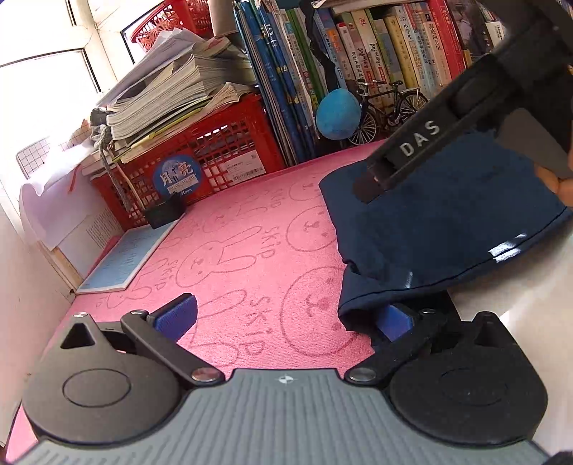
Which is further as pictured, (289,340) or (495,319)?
(289,340)

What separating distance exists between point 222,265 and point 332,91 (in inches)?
11.54

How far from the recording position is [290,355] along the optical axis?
0.153 metres

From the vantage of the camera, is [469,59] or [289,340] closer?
[289,340]

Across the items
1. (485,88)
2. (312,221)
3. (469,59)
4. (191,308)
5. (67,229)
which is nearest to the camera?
(485,88)

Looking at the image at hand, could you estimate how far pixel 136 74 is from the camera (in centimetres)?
32.2

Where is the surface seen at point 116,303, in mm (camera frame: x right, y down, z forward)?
(-216, 92, 284)

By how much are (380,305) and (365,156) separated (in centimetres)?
29.3

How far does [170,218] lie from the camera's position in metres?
0.434

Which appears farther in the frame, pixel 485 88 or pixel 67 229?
pixel 67 229

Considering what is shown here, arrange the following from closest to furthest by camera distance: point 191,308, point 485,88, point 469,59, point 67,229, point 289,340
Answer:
point 485,88 < point 191,308 < point 289,340 < point 469,59 < point 67,229

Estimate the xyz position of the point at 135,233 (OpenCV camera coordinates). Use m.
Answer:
(-0.295, 0.004, 0.471)

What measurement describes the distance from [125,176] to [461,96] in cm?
48.3

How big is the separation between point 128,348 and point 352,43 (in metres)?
0.471

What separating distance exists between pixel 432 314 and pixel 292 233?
0.619ft

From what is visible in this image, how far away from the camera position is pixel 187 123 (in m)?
0.313

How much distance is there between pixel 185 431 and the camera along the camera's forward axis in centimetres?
4.0

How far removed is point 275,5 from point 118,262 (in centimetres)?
48.4

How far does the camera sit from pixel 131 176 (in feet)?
1.460

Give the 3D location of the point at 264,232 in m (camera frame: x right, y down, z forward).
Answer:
(-0.023, 0.001, 0.291)

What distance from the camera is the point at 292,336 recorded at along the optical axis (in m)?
0.165

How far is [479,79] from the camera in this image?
73 mm

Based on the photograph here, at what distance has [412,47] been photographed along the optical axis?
344 millimetres
